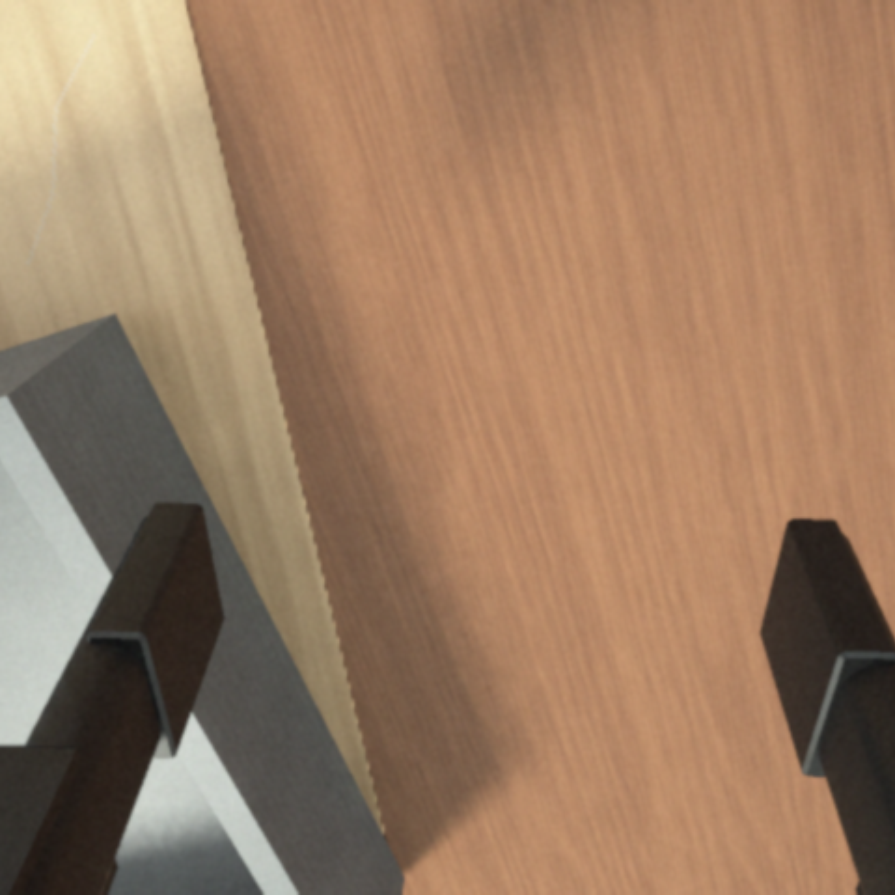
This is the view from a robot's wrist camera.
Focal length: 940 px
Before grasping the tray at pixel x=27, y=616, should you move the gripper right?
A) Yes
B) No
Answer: B
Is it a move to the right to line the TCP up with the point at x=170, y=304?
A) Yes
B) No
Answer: B
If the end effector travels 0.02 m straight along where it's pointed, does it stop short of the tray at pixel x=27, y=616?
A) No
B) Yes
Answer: B
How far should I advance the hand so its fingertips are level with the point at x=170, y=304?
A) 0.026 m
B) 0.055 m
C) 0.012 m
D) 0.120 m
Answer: B
